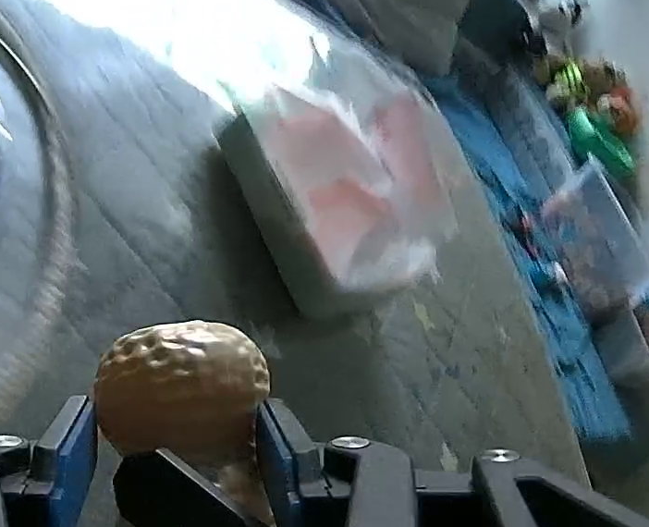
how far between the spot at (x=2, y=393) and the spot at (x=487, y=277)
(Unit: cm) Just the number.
45.2
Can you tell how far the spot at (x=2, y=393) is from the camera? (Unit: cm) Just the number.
21.5
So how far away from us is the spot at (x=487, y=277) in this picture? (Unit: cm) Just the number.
58.9
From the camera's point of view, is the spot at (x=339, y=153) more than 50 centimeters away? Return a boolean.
false
